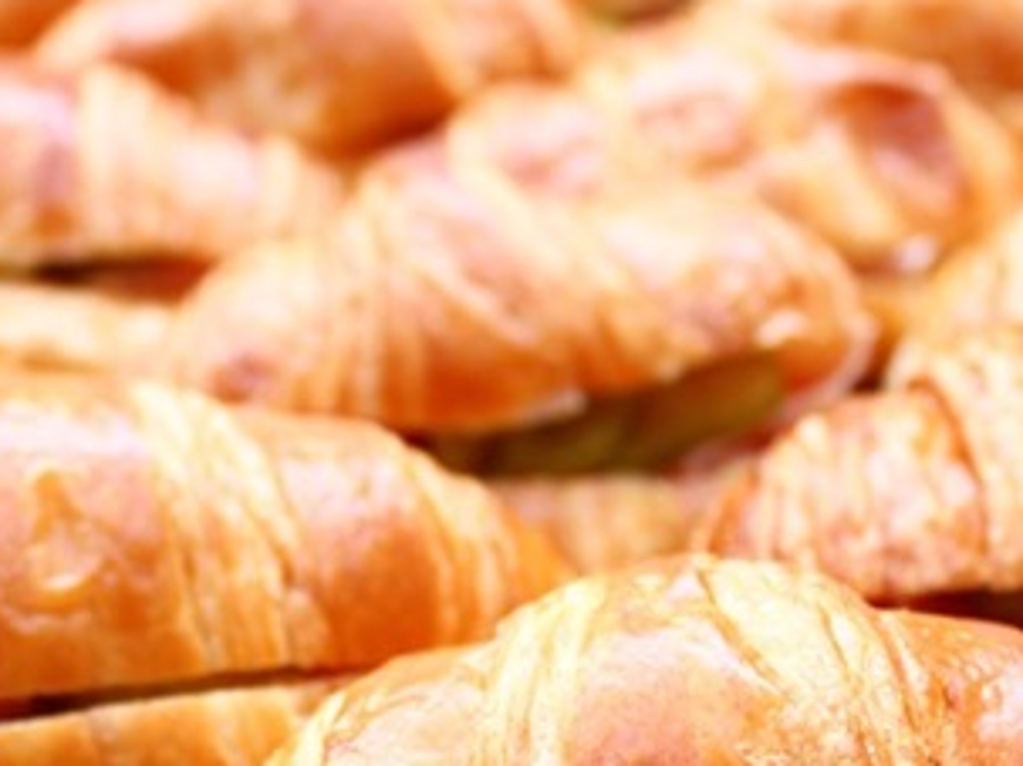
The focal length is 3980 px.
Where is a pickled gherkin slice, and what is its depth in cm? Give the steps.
Pixel: (629, 426)
Opposite edges: (450, 467), (784, 389)
Span in the image = √((784 − 450)² + (467 − 389)²) = 343 px
True span ≈ 5.6 cm
Depth = focal length × true span / span in the image = 3980 × 5.6 / 343 = 65.0 cm
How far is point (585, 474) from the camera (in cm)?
64.4
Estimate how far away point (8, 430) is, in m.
0.542
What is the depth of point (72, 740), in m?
0.537
